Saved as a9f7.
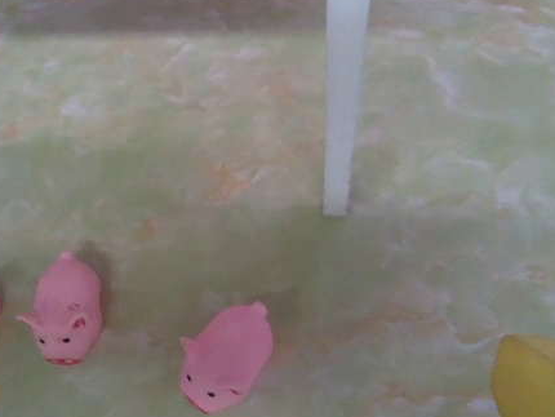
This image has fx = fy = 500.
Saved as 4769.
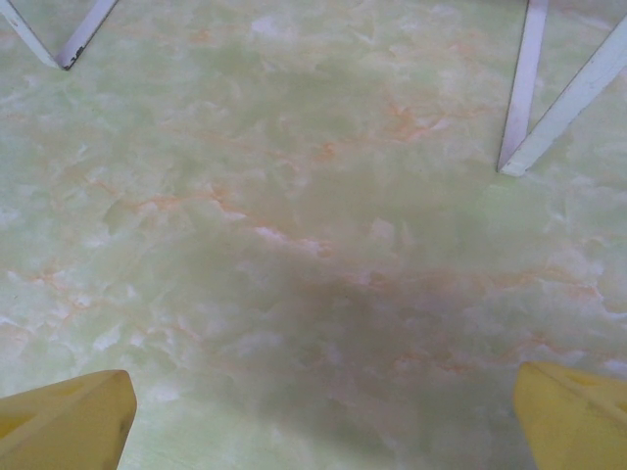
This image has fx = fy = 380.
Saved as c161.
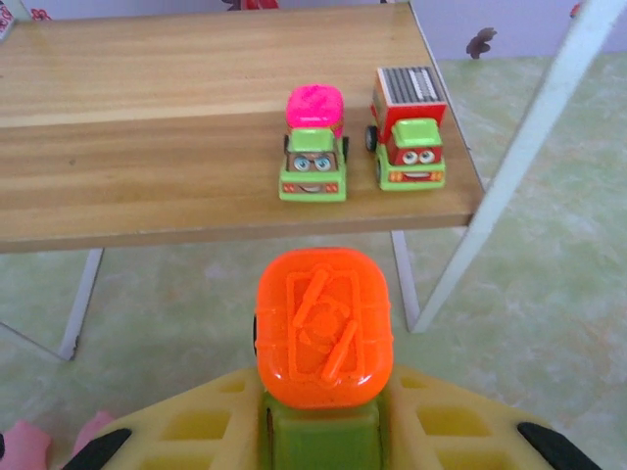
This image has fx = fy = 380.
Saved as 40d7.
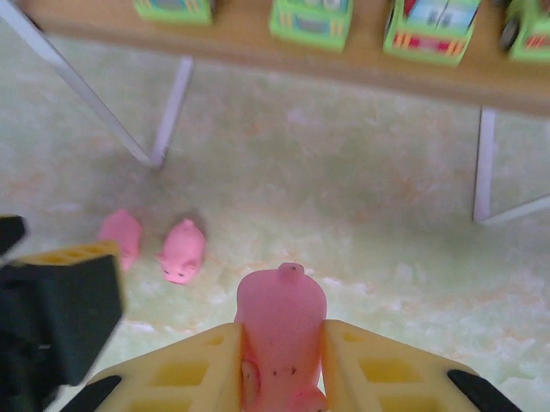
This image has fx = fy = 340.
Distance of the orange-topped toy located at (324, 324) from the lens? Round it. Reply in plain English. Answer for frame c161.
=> The estimated depth of the orange-topped toy located at (324, 324) from the camera is 7 cm.
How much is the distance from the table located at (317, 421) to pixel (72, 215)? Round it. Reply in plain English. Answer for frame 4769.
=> The segment joining the table located at (317, 421) and pixel (72, 215) has a length of 17 cm.
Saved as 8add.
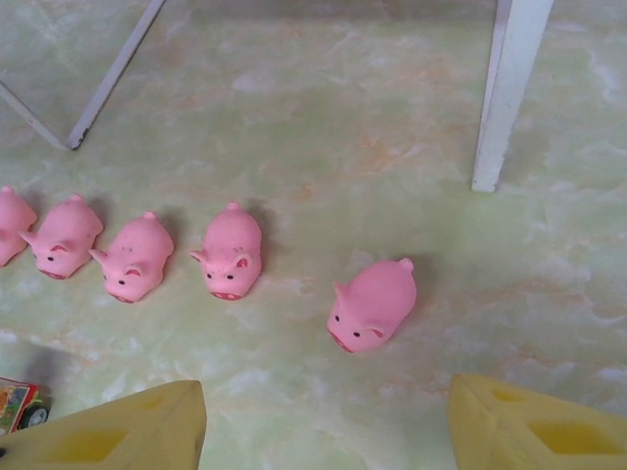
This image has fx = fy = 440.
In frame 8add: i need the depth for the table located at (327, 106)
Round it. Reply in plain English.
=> The table located at (327, 106) lies at roughly 29 cm from the camera.
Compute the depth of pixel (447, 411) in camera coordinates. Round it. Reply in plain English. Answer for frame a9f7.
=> The estimated depth of pixel (447, 411) from the camera is 22 cm.
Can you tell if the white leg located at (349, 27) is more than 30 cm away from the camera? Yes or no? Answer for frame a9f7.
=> no
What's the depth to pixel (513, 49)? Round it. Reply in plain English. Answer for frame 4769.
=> Along the camera's viewing axis, pixel (513, 49) is 24 cm out.
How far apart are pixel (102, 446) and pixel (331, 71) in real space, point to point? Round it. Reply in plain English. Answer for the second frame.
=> The direct distance between pixel (102, 446) and pixel (331, 71) works out to 22 cm.
